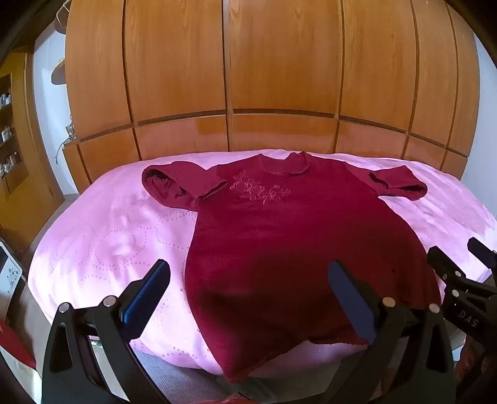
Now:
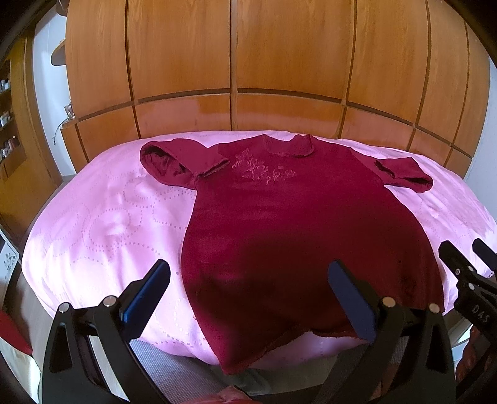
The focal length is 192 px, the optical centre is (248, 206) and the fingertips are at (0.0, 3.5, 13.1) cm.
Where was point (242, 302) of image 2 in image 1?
[242, 315]
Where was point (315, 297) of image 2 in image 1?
[311, 307]
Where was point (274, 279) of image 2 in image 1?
[272, 293]
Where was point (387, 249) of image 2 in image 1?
[381, 259]
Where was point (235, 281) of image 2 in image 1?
[236, 295]
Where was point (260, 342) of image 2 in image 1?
[261, 351]
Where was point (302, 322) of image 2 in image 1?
[300, 331]
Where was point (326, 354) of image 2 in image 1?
[325, 361]
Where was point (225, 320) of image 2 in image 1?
[227, 331]
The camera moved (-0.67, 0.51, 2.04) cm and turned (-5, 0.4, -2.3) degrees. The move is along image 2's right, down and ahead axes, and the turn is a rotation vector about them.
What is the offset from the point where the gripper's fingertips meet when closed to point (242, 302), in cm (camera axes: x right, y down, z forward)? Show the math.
Match in image 1: (242, 315)
Lens distortion: too large to triangulate
Depth ≈ 21.4 cm
Right of the camera ≈ -0.8 cm
Down from the camera ≈ 11.8 cm
Offset = (right, down, depth) - fingertips = (-0.8, 11.8, 21.4) - (0.0, 3.5, 13.1) = (-0.8, 8.3, 8.3) cm
Would closing now pinch that exact spot? no
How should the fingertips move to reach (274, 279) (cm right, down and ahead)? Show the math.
Match in image 1: (272, 293)
Lens distortion: small
With the camera's turn undone = (272, 293) rotated by (5, -0.4, 2.3) degrees = (267, 274)
Shift in x = 267 - 274 = -7 px, too small to triangulate
Depth ≈ 23.6 cm
Right of the camera ≈ 3.4 cm
Down from the camera ≈ 9.6 cm
Offset = (right, down, depth) - fingertips = (3.4, 9.6, 23.6) - (0.0, 3.5, 13.1) = (3.4, 6.1, 10.5) cm
Would closing now pinch that exact spot? no
